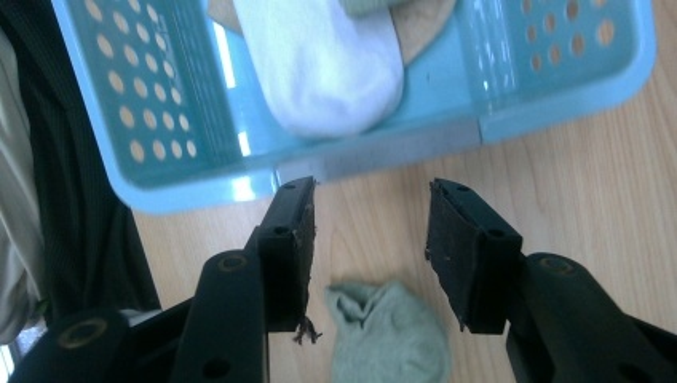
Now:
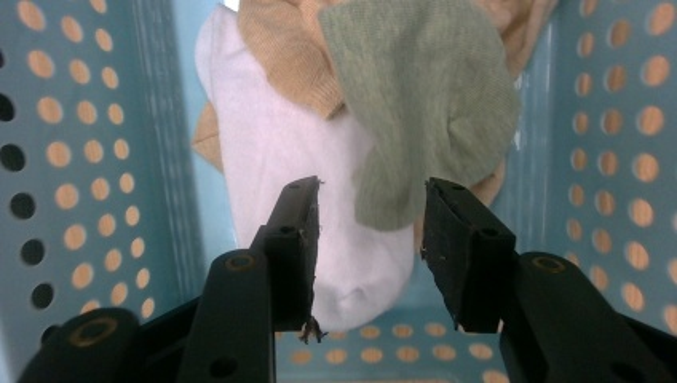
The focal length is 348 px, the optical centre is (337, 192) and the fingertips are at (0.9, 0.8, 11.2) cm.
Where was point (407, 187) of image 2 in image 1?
out of view
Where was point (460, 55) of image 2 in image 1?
out of view
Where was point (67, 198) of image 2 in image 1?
[106, 49]
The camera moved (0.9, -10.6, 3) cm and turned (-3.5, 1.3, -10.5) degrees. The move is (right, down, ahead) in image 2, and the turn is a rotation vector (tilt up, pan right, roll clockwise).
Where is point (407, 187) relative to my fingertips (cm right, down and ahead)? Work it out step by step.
Same point in image 1: out of view, so can't triangulate
Depth ≈ 11.8 cm
Right of the camera = (x - centre x) × depth / focal length = (407 - 337) × 11.8 / 348 = 2.4 cm
Down from the camera = (y - centre y) × depth / focal length = (187 - 192) × 11.8 / 348 = -0.2 cm
Offset = (right, down, depth) - fingertips = (2.4, -0.2, 11.8) - (0.9, 0.8, 11.2) = (1.5, -1.0, 0.6) cm
If I closed now, would that point be between the fingertips? maybe
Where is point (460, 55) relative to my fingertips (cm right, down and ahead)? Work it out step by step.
Same point in image 1: out of view, so can't triangulate
Depth ≈ 11.8 cm
Right of the camera = (x - centre x) × depth / focal length = (460 - 337) × 11.8 / 348 = 4.2 cm
Down from the camera = (y - centre y) × depth / focal length = (55 - 192) × 11.8 / 348 = -4.6 cm
Offset = (right, down, depth) - fingertips = (4.2, -4.6, 11.8) - (0.9, 0.8, 11.2) = (3.3, -5.4, 0.6) cm
If I closed now, would that point be between the fingertips? no
